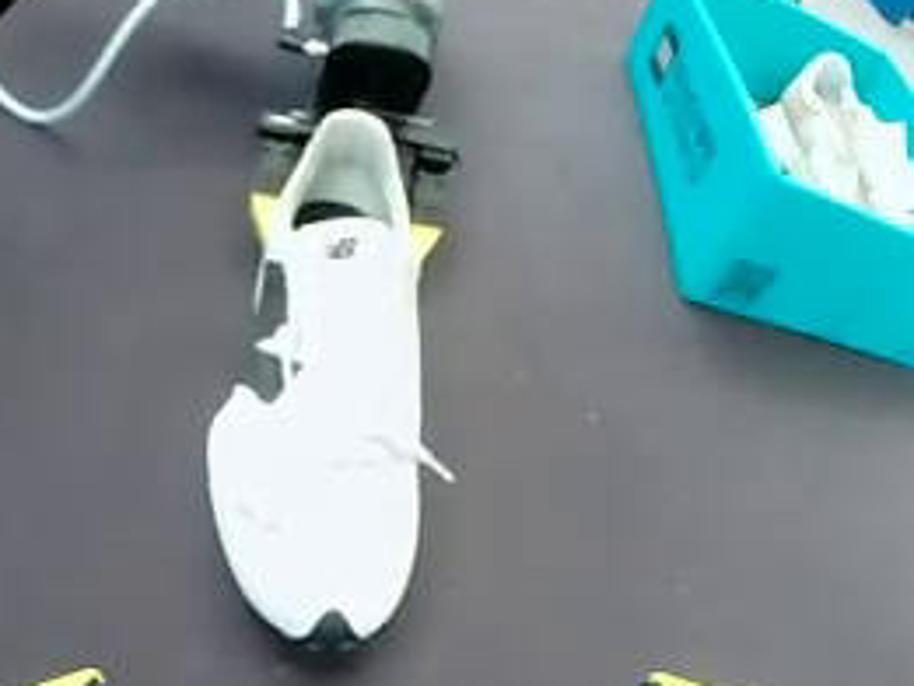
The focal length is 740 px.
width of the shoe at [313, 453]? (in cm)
It measures about 9.9cm.

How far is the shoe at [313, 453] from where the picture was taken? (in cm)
Maybe 34.1cm.

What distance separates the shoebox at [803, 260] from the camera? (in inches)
Approximately 18.6in.

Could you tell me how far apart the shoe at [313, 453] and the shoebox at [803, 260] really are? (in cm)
That's roughly 39.3cm.

